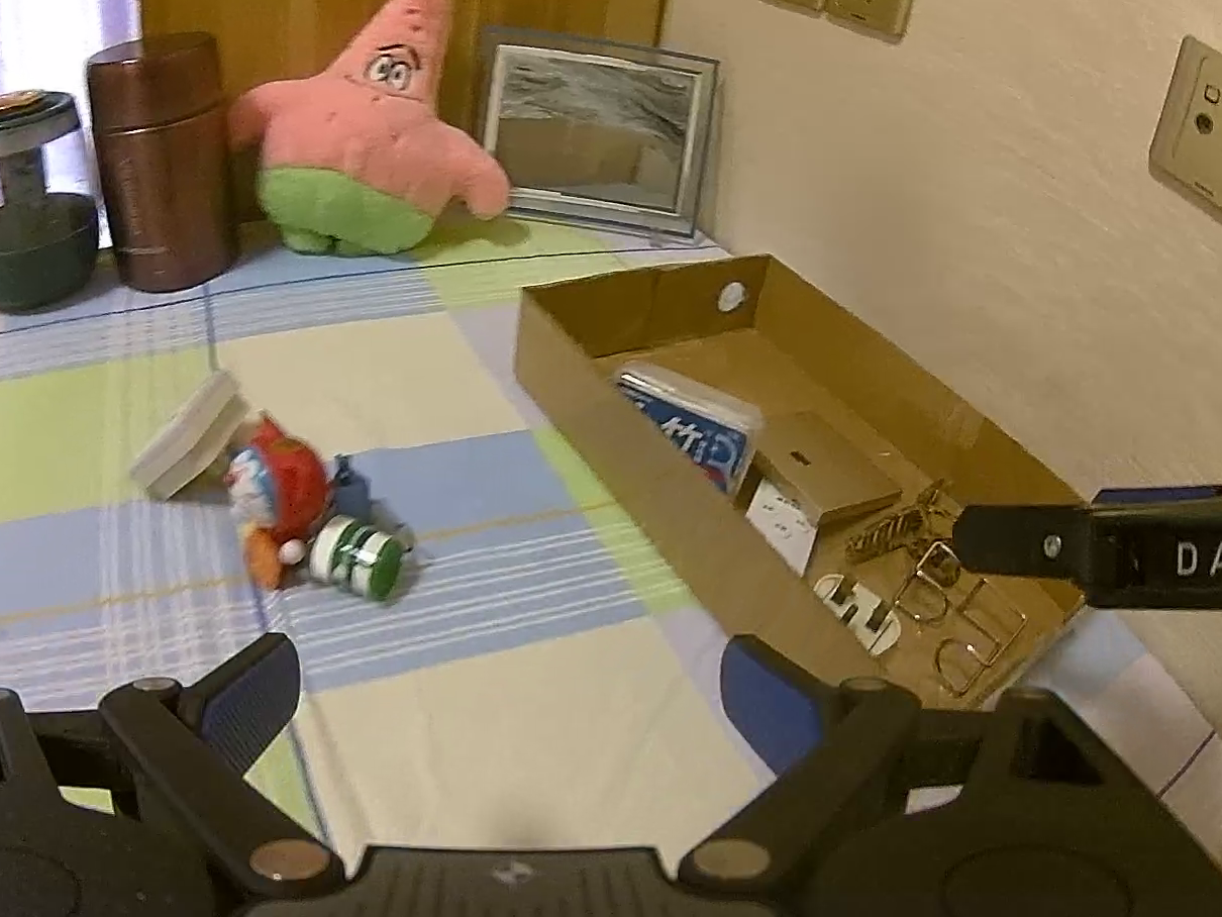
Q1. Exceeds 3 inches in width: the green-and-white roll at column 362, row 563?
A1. No.

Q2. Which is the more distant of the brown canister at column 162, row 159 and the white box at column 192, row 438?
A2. That's the brown canister.

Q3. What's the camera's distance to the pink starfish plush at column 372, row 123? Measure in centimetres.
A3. Maybe 51.9 centimetres.

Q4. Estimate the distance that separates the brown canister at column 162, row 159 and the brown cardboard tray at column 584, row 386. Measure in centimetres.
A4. Estimated: 35.8 centimetres.

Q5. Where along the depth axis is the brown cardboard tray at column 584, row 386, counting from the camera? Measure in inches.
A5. About 15.7 inches.

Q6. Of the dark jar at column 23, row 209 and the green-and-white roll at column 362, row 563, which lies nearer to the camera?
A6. Looks like the green-and-white roll.

